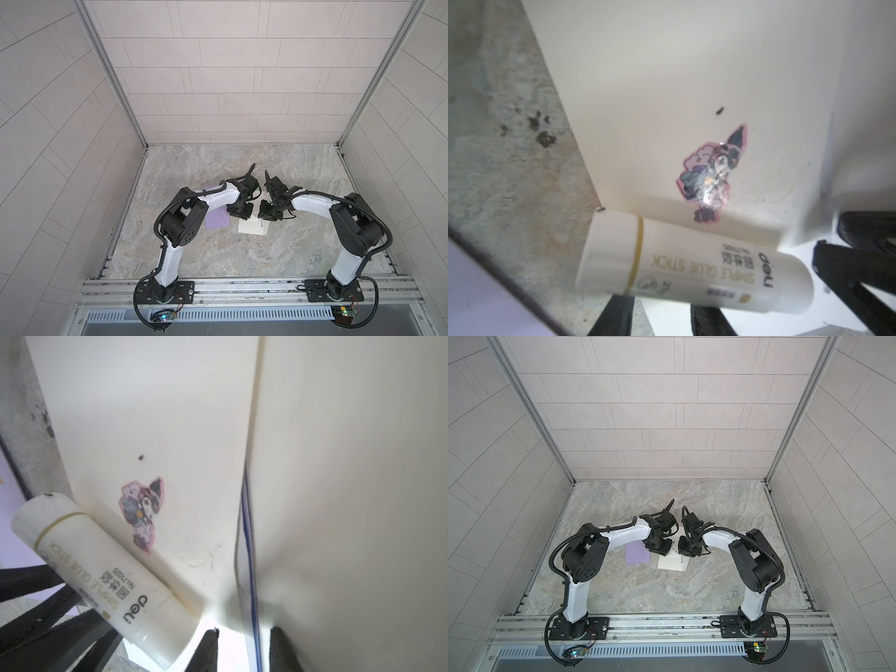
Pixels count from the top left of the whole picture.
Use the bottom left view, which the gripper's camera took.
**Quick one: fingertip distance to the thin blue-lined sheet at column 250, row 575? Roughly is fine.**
1 inch

